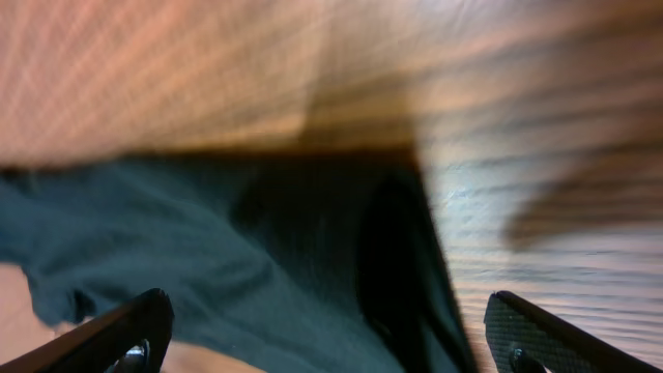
[request] Give the depth of the spot at pixel (353, 118) relative to the camera.
(a) 89.2 centimeters (b) 10.4 centimeters (c) 21.2 centimeters (d) 43.5 centimeters
[reply] b
[request] Under 8 centimeters from the camera, the spot at pixel (345, 180)?
(a) Yes (b) No
[reply] b
[request] Who's farther from the camera here, the spot at pixel (444, 29) or the spot at pixel (351, 252)?
(a) the spot at pixel (351, 252) (b) the spot at pixel (444, 29)
[reply] a
[request] How far away from the viewer does the spot at pixel (87, 194) sit?
(a) 93.2 centimeters (b) 22.3 centimeters (c) 45.6 centimeters (d) 190.5 centimeters
[reply] b
[request] What's farther from the viewpoint: the spot at pixel (67, 177) or the spot at pixel (447, 26)?
(a) the spot at pixel (67, 177) (b) the spot at pixel (447, 26)
[reply] a
